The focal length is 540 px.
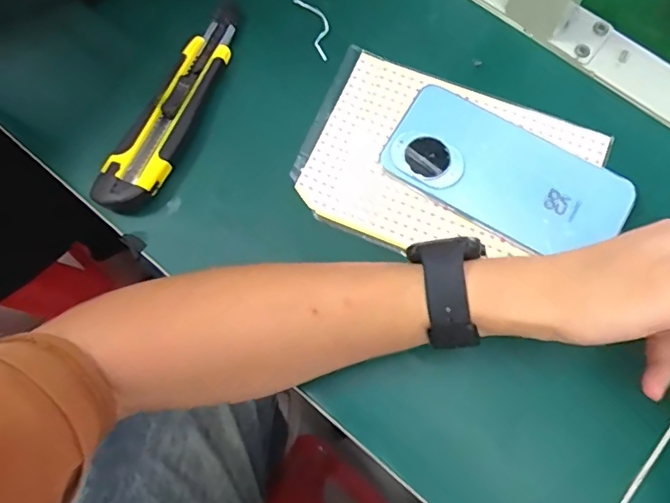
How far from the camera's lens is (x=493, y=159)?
0.36 m

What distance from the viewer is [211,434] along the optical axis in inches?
19.05

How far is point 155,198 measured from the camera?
374mm

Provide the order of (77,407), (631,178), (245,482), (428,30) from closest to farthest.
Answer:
(77,407) < (631,178) < (428,30) < (245,482)

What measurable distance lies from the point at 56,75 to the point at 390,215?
328 millimetres

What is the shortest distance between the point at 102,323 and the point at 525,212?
0.869 feet

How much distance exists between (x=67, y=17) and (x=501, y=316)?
0.40 meters

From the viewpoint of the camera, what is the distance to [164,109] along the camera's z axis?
1.248 feet

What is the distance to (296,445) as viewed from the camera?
92.7 centimetres

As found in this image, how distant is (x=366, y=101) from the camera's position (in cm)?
38.6

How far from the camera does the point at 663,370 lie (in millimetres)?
281

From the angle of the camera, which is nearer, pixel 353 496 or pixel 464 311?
pixel 464 311

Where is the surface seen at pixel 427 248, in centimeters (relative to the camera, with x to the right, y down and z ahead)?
(4.9, -0.2, 28.3)

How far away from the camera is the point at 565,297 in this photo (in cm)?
24.9

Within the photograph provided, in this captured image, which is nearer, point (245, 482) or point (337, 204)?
point (337, 204)

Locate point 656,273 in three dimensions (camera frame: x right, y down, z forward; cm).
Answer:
(14.1, 0.9, 23.3)

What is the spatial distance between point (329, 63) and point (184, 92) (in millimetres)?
108

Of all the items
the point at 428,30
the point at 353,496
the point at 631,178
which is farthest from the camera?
the point at 353,496

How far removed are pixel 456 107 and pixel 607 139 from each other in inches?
4.20

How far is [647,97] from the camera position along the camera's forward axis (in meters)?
0.38

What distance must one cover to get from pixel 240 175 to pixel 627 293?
0.26 m

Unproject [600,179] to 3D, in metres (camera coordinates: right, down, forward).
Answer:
(0.178, -0.048, 0.357)

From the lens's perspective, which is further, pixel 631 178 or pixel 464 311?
pixel 631 178
